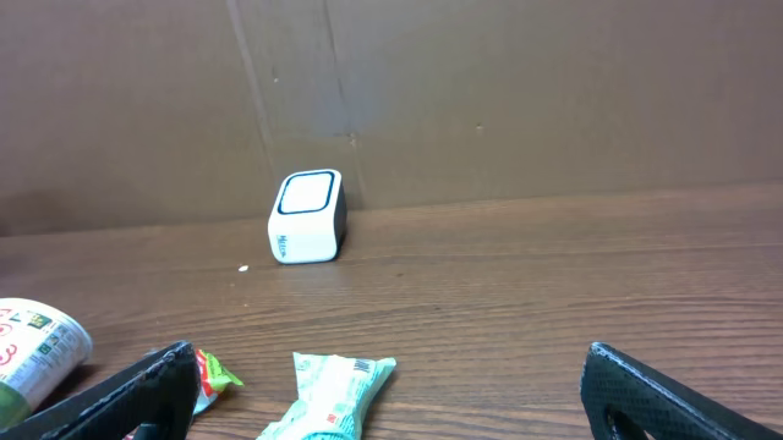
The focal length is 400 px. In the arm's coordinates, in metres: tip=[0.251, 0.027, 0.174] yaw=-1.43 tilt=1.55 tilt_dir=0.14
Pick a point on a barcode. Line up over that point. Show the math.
Barcode: at (360, 366)
Going straight down, the gripper lands: below the image
Error right in the image ≈ -0.044 m
Error up in the image ≈ 0.151 m
Image right, in the arm's axes = (cos(yaw), sin(yaw)) = (cos(-1.43), sin(-1.43)) = (0.140, -0.990)
Image up, in the arm's axes = (-sin(yaw), cos(yaw)) = (0.990, 0.140)
Move = error right * image right + error up * image up = -0.044 * (0.140, -0.990) + 0.151 * (0.990, 0.140) = (0.143, 0.065) m
Goal = tip + move = (0.251, 0.027) + (0.143, 0.065) = (0.394, 0.092) m
Distance to move = sqrt(0.143^2 + 0.065^2) = 0.157 m
Already lined up (within 0.02 m)? 0.157 >= 0.02, so no
